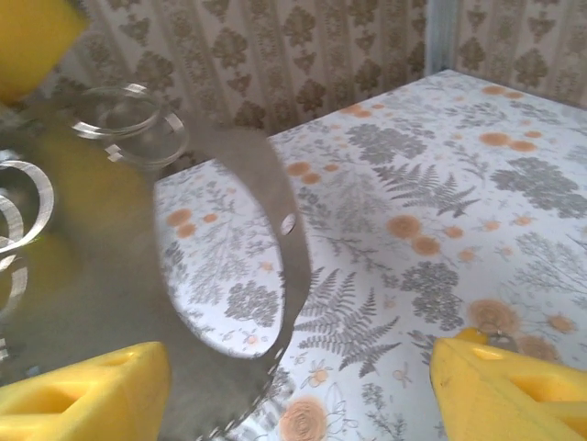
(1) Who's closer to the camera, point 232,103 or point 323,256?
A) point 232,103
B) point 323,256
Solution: B
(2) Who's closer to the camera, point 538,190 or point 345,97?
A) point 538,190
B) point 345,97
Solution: A
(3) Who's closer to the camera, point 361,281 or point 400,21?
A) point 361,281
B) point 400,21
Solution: A
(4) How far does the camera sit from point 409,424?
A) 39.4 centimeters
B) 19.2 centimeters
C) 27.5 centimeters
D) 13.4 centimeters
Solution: C
